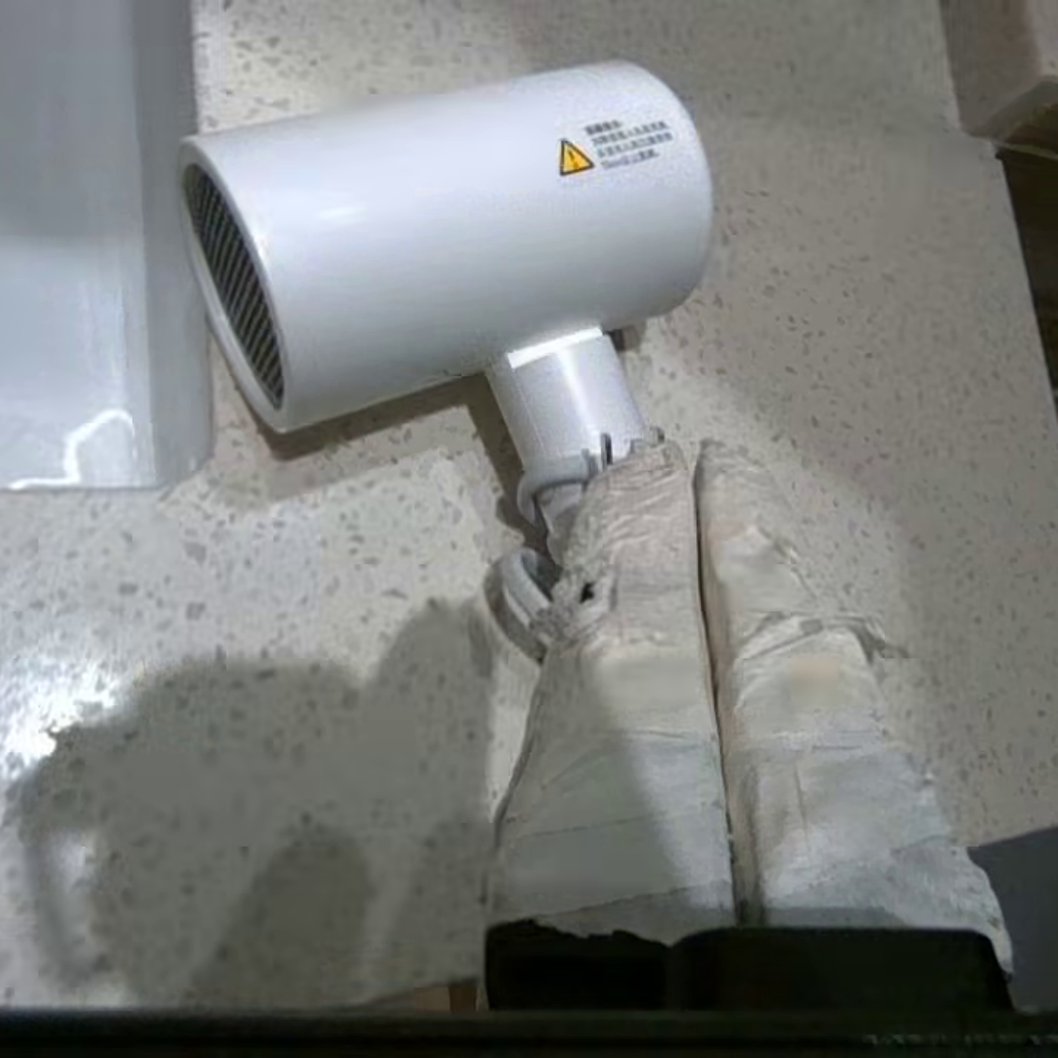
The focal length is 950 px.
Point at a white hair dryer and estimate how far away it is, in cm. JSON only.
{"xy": [440, 221], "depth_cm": 20.7}
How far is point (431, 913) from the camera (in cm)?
24.0
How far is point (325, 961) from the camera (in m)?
0.227
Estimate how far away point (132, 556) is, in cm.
22.8
